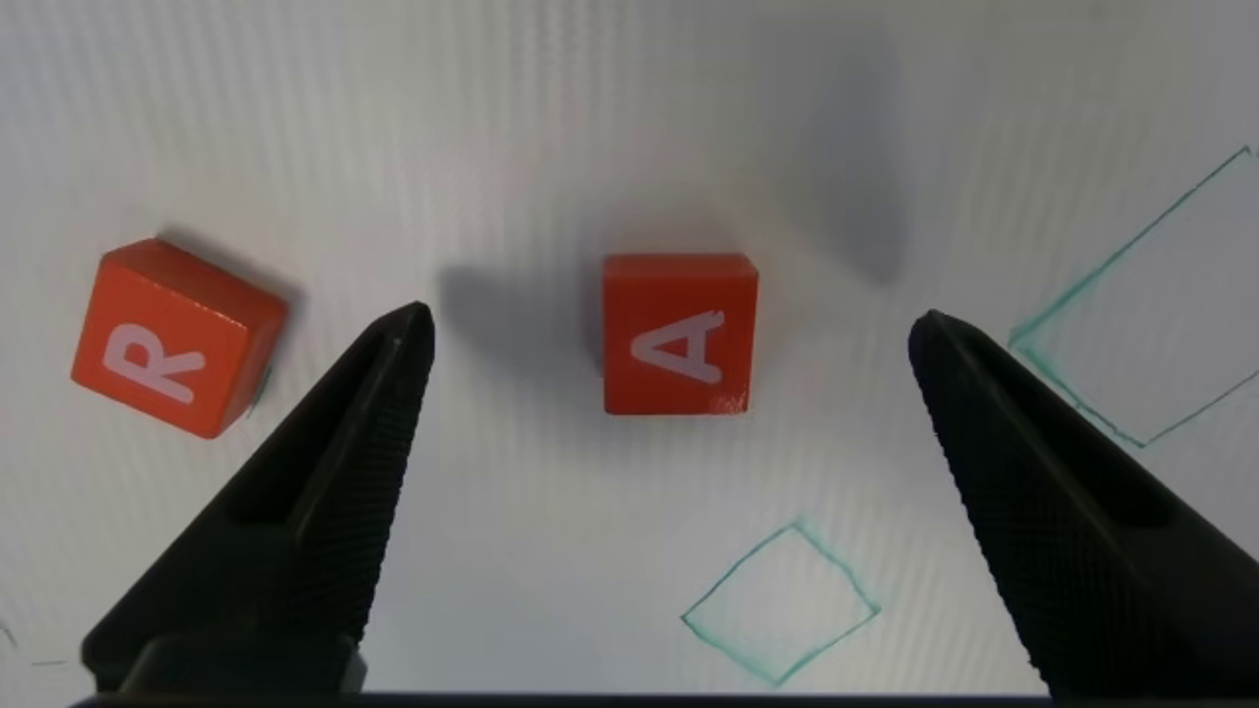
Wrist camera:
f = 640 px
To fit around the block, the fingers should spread 0.03 m.
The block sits 0.12 m from the camera.
